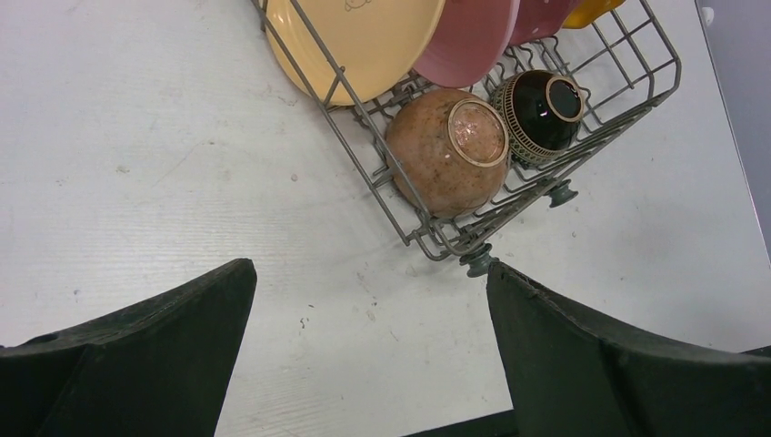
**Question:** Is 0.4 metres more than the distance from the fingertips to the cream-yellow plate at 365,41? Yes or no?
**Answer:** Yes.

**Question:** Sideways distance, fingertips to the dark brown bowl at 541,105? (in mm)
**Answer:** right: 169

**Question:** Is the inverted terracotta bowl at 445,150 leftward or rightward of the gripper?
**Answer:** right

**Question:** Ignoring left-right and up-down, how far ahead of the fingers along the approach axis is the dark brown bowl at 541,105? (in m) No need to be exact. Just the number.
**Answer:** 0.28

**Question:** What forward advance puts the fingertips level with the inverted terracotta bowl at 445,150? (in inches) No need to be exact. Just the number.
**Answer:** 7

